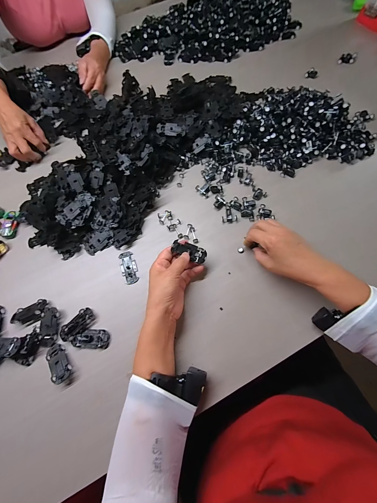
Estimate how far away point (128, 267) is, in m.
0.428
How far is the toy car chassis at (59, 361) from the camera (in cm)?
37.0
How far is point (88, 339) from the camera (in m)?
0.376
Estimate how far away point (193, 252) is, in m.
0.397
